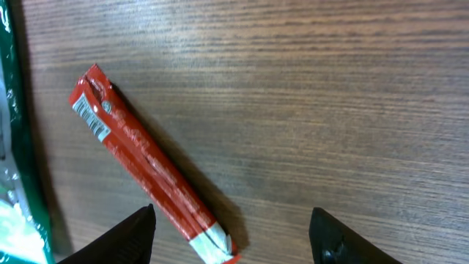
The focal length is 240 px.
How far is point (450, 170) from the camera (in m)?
0.107
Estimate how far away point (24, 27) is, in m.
0.154
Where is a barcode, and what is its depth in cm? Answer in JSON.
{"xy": [82, 107], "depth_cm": 14.8}
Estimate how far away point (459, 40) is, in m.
0.093
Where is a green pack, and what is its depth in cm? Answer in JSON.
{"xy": [25, 223], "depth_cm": 19.4}
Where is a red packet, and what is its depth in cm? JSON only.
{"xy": [95, 101], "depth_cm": 14.4}
